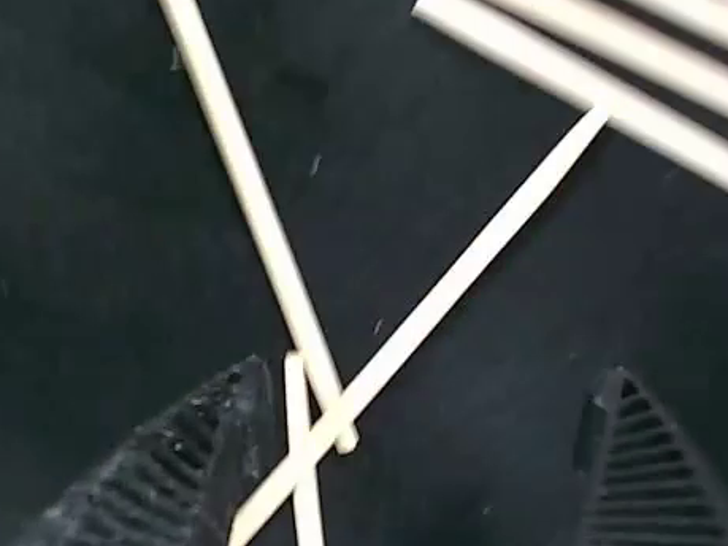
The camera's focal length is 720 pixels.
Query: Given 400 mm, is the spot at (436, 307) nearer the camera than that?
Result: yes
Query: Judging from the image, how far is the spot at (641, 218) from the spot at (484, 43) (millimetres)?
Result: 56 mm
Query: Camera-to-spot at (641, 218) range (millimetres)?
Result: 176 mm
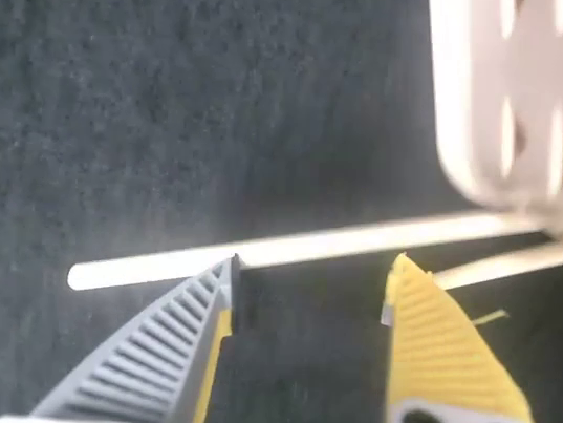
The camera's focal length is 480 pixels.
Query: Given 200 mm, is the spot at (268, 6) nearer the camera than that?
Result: yes
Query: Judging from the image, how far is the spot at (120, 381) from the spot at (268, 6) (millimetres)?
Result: 86 mm
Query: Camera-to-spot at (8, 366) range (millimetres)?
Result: 140 mm
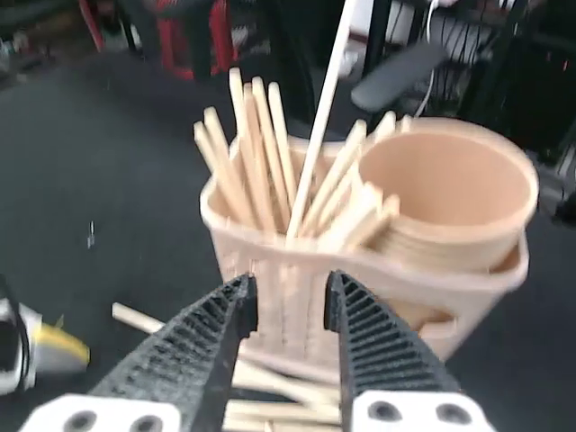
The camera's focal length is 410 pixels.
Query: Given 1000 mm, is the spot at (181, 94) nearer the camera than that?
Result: yes
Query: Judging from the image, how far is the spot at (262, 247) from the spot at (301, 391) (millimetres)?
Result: 143 mm
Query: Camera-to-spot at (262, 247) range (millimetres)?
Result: 201 mm
